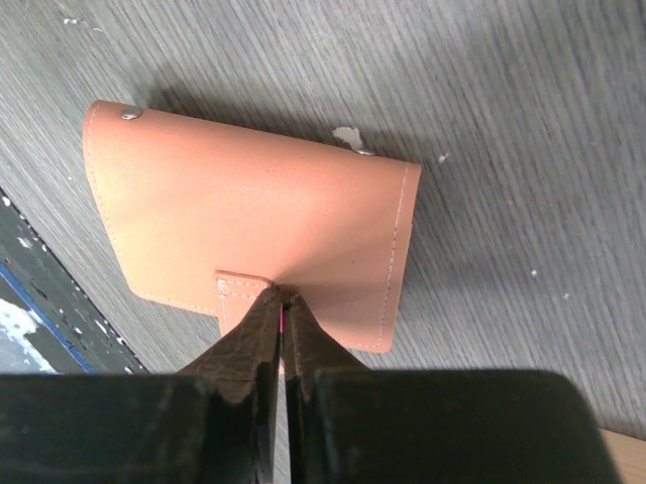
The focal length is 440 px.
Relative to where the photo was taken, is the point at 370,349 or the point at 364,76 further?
the point at 370,349

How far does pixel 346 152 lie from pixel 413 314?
0.07m

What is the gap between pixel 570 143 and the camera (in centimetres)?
11.1

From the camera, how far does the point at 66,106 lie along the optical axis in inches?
6.54

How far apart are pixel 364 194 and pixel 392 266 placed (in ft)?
0.08

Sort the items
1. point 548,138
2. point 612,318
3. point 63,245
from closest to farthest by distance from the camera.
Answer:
point 548,138 < point 612,318 < point 63,245

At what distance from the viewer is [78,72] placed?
0.506 ft

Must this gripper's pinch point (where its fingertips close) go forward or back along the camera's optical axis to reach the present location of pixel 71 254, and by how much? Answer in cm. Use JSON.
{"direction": "forward", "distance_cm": 7.6}

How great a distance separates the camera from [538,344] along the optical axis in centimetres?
14.7

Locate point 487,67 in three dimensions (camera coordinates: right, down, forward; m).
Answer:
(0.039, -0.042, 0.108)

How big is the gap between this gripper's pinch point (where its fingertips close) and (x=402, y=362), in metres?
0.06

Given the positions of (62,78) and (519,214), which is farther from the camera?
(62,78)

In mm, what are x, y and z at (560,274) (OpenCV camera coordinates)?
(69, 10, 131)

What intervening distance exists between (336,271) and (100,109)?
0.289 ft

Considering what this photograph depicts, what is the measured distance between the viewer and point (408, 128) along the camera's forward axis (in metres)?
0.12

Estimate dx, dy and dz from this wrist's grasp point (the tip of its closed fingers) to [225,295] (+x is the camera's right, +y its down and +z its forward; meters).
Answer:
(-0.019, -0.001, 0.000)

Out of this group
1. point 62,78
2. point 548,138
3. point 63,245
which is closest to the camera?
point 548,138

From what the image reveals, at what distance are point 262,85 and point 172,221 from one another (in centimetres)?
5.1

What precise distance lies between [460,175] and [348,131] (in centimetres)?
3.4

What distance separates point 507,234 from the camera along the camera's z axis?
0.427ft

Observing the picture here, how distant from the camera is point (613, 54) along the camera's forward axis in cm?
9.9

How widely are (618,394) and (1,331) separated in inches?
15.04

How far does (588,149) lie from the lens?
0.11 metres

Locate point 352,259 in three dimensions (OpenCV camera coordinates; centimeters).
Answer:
(0.8, 0.5, 12.8)

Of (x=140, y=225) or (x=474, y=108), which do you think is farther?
(x=140, y=225)

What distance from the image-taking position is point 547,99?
108mm

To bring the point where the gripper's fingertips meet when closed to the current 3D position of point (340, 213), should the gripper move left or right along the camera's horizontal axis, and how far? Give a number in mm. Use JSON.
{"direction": "right", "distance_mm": 19}
